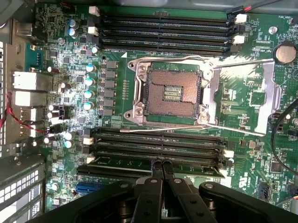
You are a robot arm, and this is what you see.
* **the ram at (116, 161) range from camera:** 0.19 metres
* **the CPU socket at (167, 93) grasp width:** 0.06 metres
